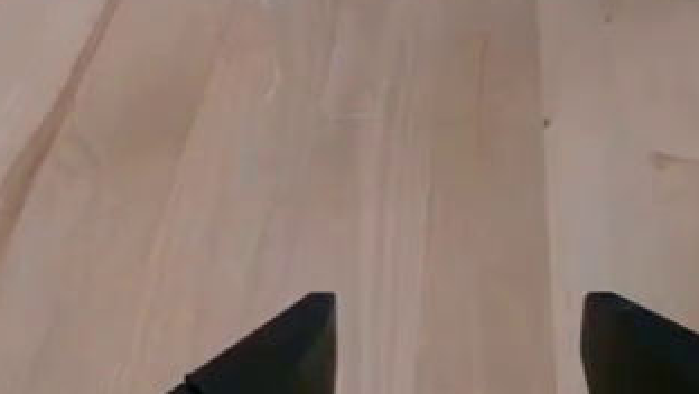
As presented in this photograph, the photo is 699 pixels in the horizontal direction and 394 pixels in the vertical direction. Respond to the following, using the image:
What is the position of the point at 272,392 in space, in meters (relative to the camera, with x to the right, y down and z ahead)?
(-0.008, 0.020, 0.073)

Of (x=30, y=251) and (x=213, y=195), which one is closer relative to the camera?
(x=30, y=251)

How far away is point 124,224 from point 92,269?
1.9cm

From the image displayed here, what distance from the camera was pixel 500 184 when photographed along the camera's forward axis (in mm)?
279

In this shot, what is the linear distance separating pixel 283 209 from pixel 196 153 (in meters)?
0.040

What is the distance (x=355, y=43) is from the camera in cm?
31.4

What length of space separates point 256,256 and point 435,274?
6.2 centimetres

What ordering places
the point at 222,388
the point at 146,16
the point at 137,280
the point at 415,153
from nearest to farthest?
the point at 222,388 → the point at 137,280 → the point at 415,153 → the point at 146,16

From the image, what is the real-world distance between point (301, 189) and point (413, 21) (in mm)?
108

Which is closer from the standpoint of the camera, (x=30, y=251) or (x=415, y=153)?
(x=30, y=251)

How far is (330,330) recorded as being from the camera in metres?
0.096

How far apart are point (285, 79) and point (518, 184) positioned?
103mm

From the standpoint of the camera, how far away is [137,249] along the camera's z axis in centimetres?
24.5

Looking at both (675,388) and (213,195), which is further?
(213,195)

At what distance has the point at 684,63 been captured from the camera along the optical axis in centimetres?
33.3

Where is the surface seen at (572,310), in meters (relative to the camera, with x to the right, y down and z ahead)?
(0.079, 0.040, 0.251)

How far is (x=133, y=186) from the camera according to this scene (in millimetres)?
260

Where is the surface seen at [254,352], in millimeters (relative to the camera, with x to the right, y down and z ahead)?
(-11, 18, 83)

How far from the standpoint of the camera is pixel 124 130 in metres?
0.273

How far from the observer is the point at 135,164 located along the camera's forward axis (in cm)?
26.5

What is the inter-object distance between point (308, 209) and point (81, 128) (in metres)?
0.089

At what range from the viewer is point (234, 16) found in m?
0.315

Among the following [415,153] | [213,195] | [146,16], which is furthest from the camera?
[146,16]
